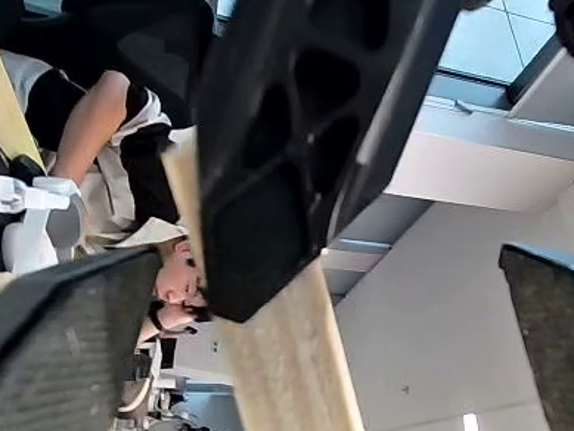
Is the spot at pixel (x=304, y=318) nearer than 20 cm to the camera or not?
Answer: Yes.
Which sits in front relative to the camera, the spot at pixel (x=108, y=118) or the spot at pixel (x=343, y=425)?
Answer: The spot at pixel (x=343, y=425).
Estimate depth: the spot at pixel (x=40, y=245).
Answer: About 61.7 cm.
From this vantage point, how far off is the spot at pixel (x=78, y=275)?
Answer: About 7.4 cm.
What is the distance between the camera and the spot at pixel (x=281, y=253)?
Answer: About 8.6 cm.
